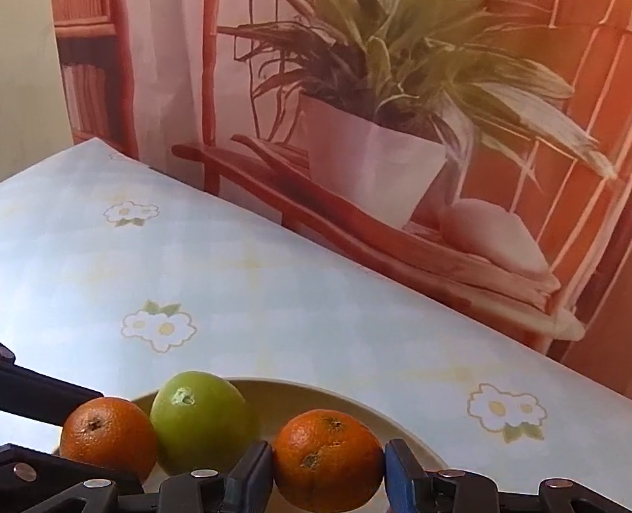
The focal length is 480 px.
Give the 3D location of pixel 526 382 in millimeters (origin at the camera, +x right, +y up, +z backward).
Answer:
(120, -69, -255)

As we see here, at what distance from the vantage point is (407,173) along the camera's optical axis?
0.38m

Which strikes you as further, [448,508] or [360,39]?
[360,39]

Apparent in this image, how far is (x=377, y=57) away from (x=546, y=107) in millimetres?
130

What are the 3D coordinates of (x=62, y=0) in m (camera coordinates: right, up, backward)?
(-0.334, 0.359, -0.533)

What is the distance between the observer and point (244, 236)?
1.163ft

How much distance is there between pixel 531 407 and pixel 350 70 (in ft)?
0.91

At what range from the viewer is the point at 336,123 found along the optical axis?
1.320 feet

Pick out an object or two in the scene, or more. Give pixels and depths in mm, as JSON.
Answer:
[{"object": "green apple", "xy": [204, 423], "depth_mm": 172}]

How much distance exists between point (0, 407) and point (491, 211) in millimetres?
328

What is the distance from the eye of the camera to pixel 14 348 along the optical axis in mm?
254

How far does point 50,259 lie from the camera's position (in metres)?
0.32

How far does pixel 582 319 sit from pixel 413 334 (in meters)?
0.16

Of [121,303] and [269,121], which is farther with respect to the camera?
[269,121]

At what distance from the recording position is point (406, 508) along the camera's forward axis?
0.10 metres

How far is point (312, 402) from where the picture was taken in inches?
8.17

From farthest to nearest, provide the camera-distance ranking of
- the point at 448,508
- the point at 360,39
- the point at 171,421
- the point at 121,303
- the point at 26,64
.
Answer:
1. the point at 26,64
2. the point at 360,39
3. the point at 121,303
4. the point at 171,421
5. the point at 448,508

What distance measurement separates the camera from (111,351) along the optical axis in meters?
0.26
